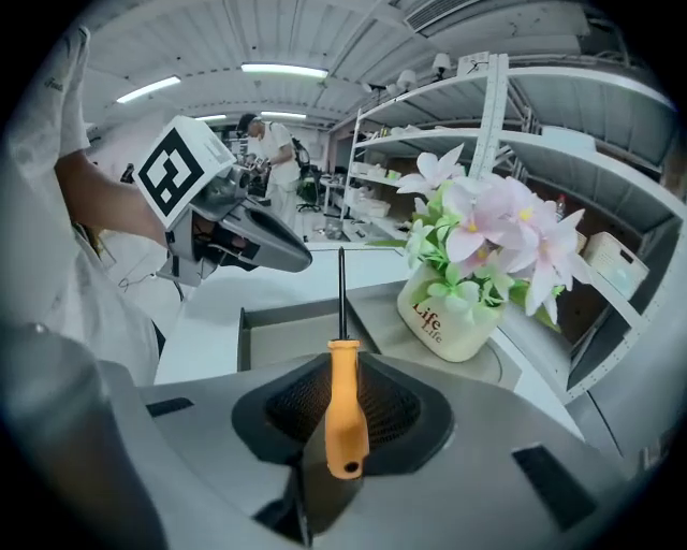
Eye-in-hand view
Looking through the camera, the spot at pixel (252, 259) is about 15 centimetres away.
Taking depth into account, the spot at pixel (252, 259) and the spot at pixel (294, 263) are 4 centimetres apart.
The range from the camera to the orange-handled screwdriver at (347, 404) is 10 centimetres.
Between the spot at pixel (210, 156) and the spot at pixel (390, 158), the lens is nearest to the spot at pixel (210, 156).
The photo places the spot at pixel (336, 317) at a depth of 24 centimetres.
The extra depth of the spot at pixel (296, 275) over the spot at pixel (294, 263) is 16 centimetres.
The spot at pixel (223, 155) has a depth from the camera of 11 centimetres.
